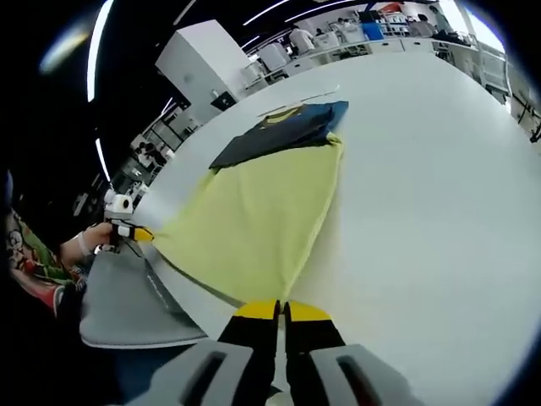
(1) Tell me the distance between the camera and pixel (318, 319). Roughly is fine. Say it as you would aloud.
Solution: eight centimetres
(2) How far is pixel (193, 96) to pixel (224, 123)? Roughly is fine. Say it as you would aloud.
Solution: two hundred seventy centimetres
(3) Which one is less deep in the scene, pixel (217, 83) or pixel (371, 183)?
Solution: pixel (371, 183)
(4) How far away from the viewer does pixel (162, 124) sit? Roughly is fine. Say it as you would aloud.
Solution: four hundred forty-two centimetres
(5) At what distance from the camera does pixel (350, 335) appear? Roughly is fine. Say it as you would aloud.
Solution: ten centimetres
(6) Identify whichever of pixel (193, 96) and pixel (224, 123) lies farther from the camera.
Solution: pixel (193, 96)
